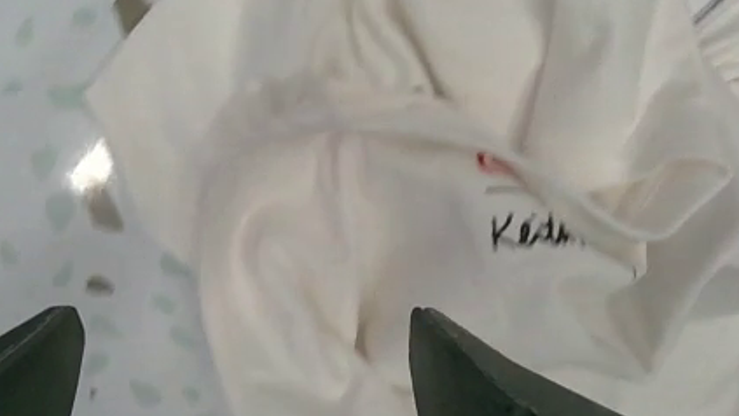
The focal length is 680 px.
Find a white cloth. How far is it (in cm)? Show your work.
Position in the image: (430, 88)
Edges: (208, 334), (708, 65)
Apparent size = √((708 - 208)² + (334 - 65)²) = 568 px
Actual size ≈ 23.4 cm
Depth = focal length · actual size / apparent size = 680 · 23.4 / 568 = 28.0 cm
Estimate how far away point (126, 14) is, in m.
0.27
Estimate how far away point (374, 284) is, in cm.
29.6
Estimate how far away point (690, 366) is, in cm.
30.5
